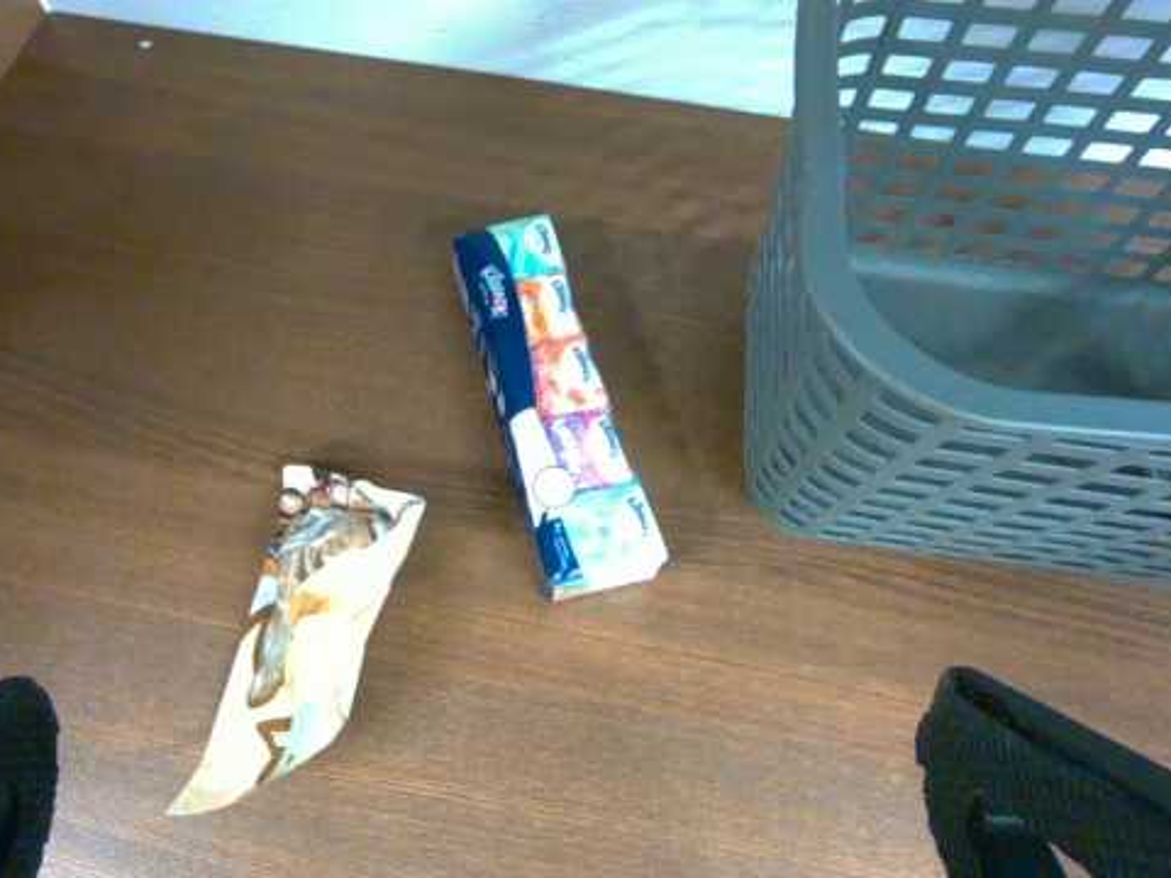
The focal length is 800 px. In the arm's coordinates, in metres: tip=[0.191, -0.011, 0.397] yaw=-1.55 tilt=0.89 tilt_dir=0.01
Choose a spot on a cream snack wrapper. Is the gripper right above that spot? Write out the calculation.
Cream snack wrapper: pixel (347, 523)
Going straight down, the gripper lands at: (511, 790)
Gap right in the image ≈ -0.101 m
Gap up in the image ≈ 0.147 m
Image right, in the arm's axes = (cos(yaw), sin(yaw)) = (cos(-1.55), sin(-1.55)) = (0.021, -1.000)
Image up, in the arm's axes = (-sin(yaw), cos(yaw)) = (1.000, 0.021)
Move = gap right · image right + gap up · image up = -0.101 · (0.021, -1.000) + 0.147 · (1.000, 0.021) = (0.145, 0.104) m
New position = tip + move = (0.191, -0.011) + (0.145, 0.104) = (0.336, 0.093) m
Distance to move = √(0.145² + 0.104²) = 0.178 m
Lined up (within 0.02 m)? 0.178 ≥ 0.02, so no
